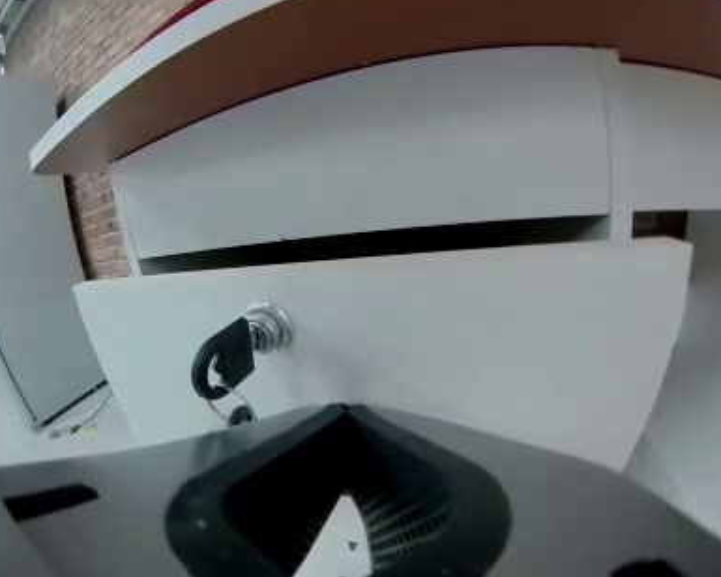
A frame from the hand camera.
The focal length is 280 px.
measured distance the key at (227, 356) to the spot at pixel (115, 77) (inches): 4.8
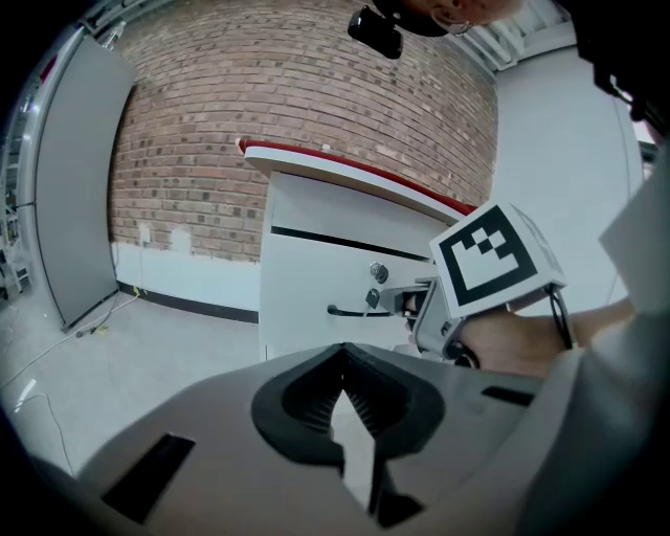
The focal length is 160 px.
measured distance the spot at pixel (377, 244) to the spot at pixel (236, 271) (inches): 31.7
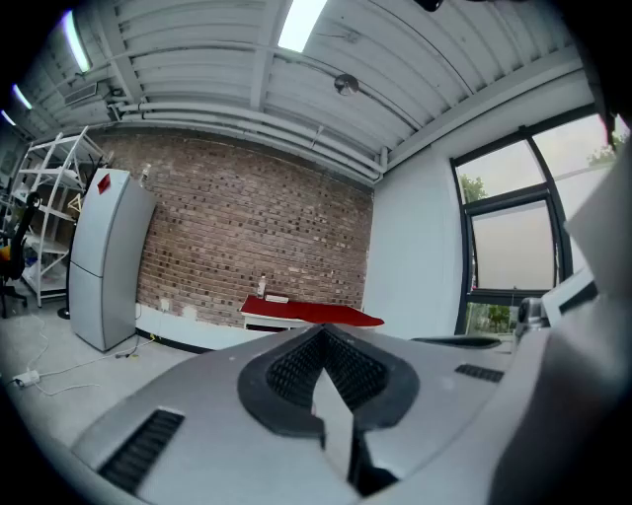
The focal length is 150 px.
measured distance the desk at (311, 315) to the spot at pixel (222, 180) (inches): 66.2
